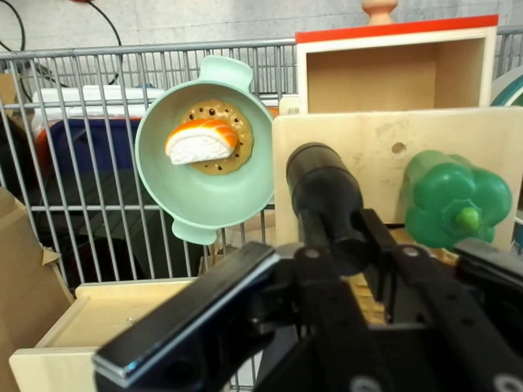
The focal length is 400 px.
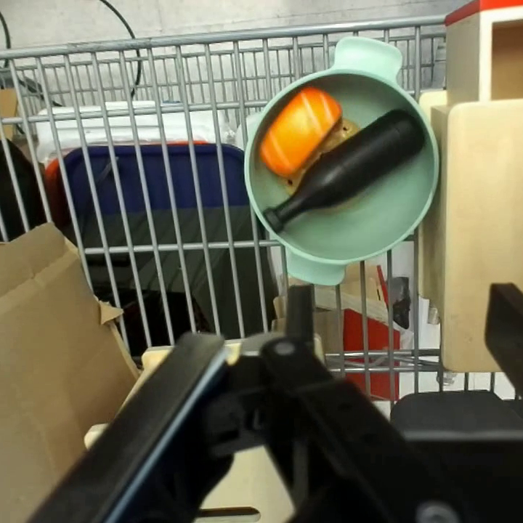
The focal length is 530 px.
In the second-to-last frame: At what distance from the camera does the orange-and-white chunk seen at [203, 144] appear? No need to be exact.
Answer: 314 mm.
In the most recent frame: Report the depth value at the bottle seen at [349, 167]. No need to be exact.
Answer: 326 mm.
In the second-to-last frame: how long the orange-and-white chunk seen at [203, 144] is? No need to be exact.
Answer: 59 mm.
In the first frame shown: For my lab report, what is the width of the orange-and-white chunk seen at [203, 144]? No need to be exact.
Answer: 33 mm.
